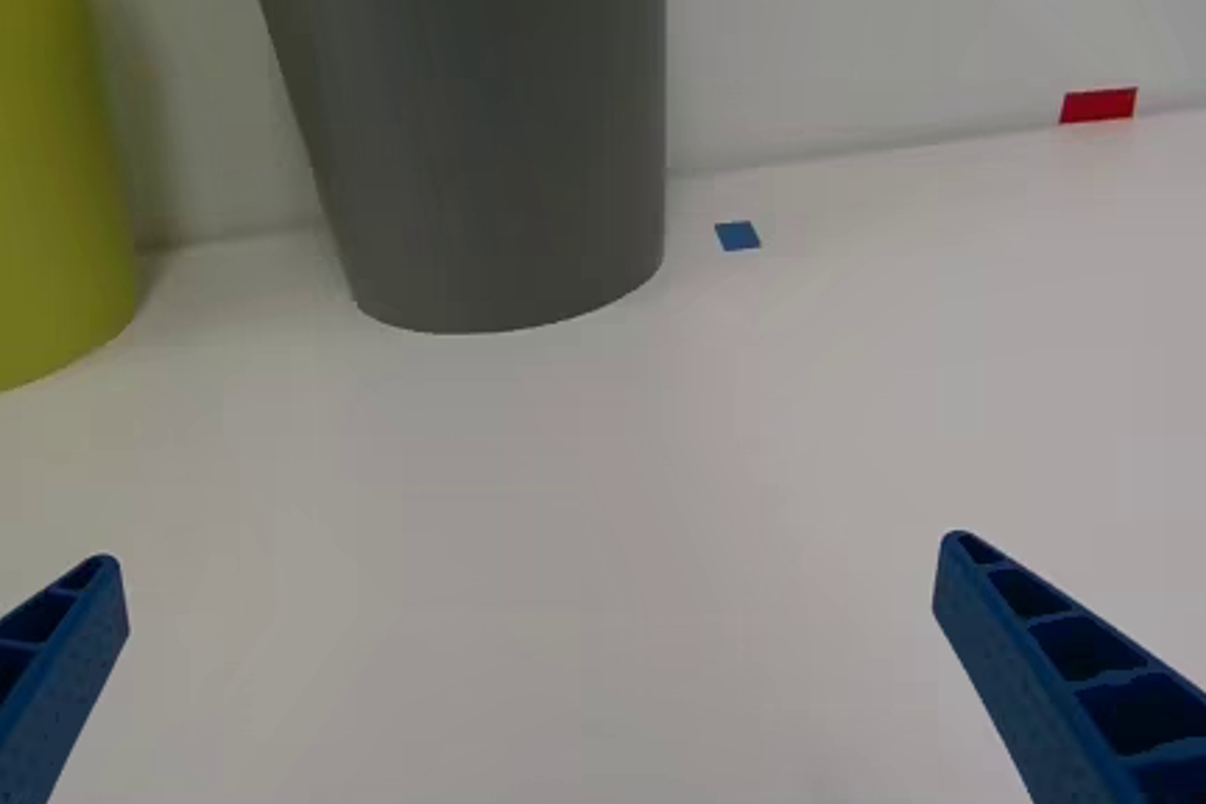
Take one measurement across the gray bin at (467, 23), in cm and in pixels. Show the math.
Actual size ≈ 16.2 cm
Edge pixels: (287, 75), (662, 17)
Size in the image = √((662 − 287)² + (75 − 17)²) = 379 px
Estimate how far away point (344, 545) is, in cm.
34.7
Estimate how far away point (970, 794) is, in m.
0.233
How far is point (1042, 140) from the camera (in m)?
0.628
